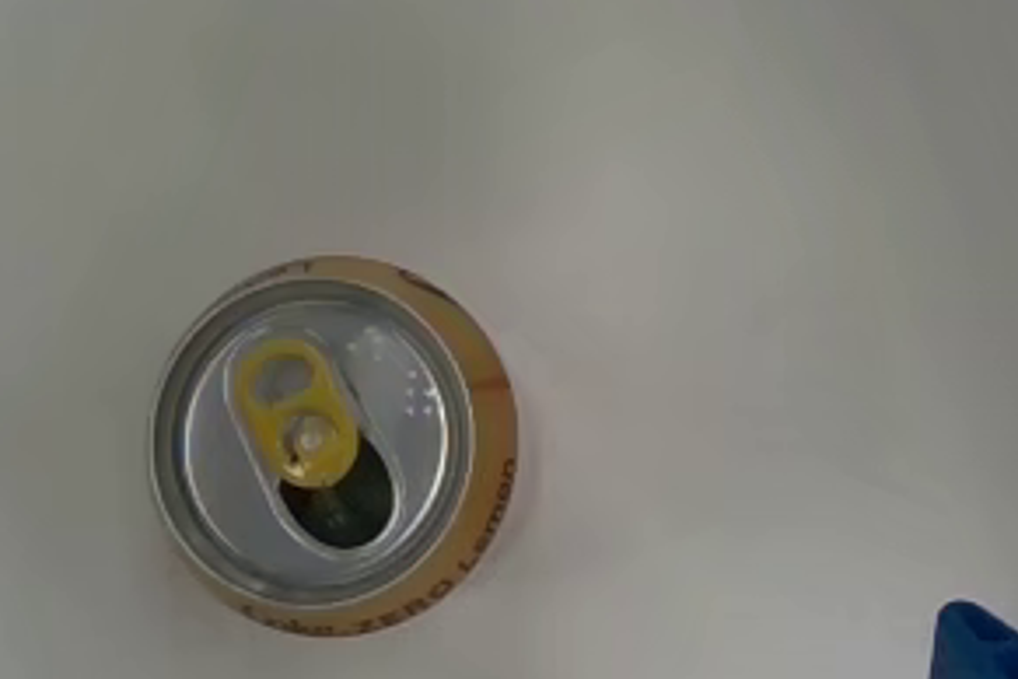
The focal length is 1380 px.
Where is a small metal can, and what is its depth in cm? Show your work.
Location: (313, 446)
Opposite edges: (334, 260), (334, 635)
Span in pixels = 635 - 260 = 375 px
Physical span ≈ 6.3 cm
Distance = focal length * physical span / span in pixels = 1380 * 6.3 / 375 = 23.2 cm
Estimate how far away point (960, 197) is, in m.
0.348
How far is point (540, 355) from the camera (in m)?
0.352
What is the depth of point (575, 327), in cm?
35.2
